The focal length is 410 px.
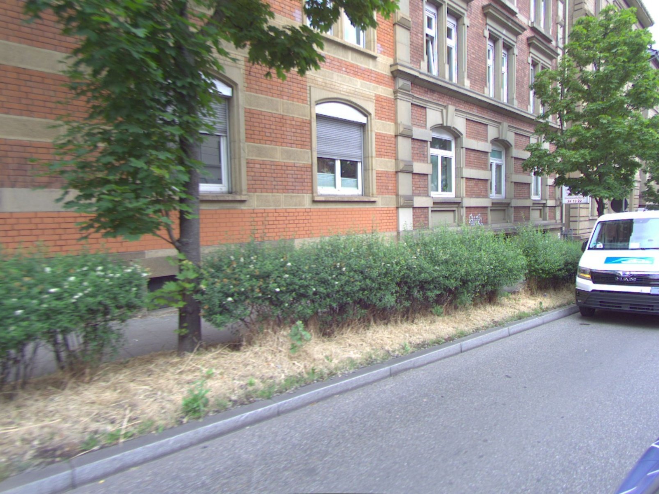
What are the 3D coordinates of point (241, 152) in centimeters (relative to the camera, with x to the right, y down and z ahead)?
(-165, -170, 767)

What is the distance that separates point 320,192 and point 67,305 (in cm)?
677

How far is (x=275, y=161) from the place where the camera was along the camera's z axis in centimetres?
824

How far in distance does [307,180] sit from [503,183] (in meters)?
10.1

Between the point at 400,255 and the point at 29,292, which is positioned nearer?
the point at 29,292

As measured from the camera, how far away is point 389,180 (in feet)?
34.9

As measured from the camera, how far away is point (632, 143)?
12059 mm

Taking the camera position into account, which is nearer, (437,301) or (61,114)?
(61,114)

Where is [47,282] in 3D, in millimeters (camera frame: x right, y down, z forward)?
(-2077, 249, 3052)

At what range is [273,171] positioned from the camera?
8.19 metres

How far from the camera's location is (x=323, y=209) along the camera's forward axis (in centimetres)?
916

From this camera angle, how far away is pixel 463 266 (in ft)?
22.0

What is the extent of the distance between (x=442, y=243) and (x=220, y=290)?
4.25 meters

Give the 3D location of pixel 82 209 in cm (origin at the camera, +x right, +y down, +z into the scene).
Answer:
(-205, -30, 344)

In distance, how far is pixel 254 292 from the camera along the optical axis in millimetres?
4173

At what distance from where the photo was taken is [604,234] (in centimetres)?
977

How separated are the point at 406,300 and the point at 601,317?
16.6 ft

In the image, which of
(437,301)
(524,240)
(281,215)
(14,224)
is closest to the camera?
(14,224)

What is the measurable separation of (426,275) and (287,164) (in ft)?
12.7

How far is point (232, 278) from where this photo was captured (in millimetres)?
4176

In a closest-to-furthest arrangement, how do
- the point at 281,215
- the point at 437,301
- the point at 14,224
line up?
the point at 14,224 < the point at 437,301 < the point at 281,215

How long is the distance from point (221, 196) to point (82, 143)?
3.74 m
